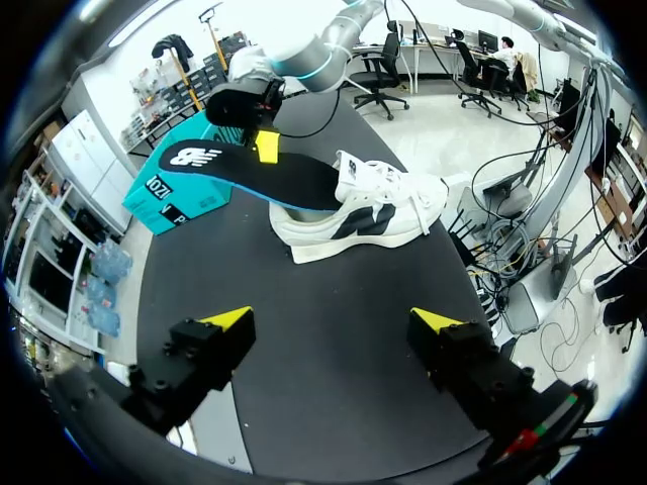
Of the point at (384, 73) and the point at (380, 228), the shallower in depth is the point at (380, 228).
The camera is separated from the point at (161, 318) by 32.8 centimeters.
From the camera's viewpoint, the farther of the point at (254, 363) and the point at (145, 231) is the point at (145, 231).
